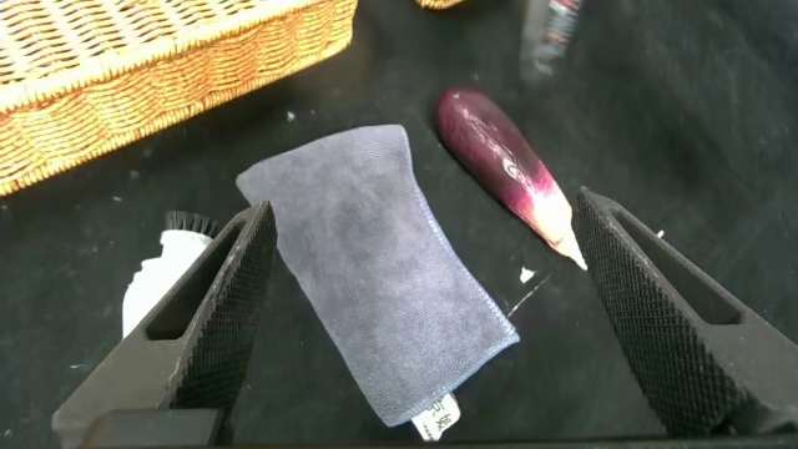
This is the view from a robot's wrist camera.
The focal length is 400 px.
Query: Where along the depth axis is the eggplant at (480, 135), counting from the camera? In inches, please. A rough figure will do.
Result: approx. 11 inches
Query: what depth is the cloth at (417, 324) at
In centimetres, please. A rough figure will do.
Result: approx. 23 centimetres
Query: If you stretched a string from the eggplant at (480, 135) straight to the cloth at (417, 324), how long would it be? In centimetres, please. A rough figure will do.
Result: approx. 14 centimetres
